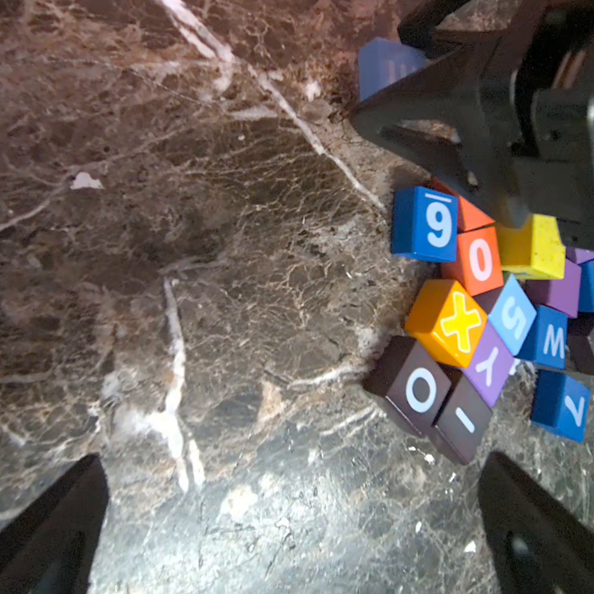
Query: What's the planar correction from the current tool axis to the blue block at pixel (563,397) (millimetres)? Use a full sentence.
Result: In the gripper's frame, pointing the fingers straight at the blue block at pixel (563,397) calls for a shift of 156 millimetres to the right and 89 millimetres down.
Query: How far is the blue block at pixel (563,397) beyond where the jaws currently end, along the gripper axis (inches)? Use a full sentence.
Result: Depth-wise, along the approach, the blue block at pixel (563,397) lies in front of the fingers by 4.2 inches.
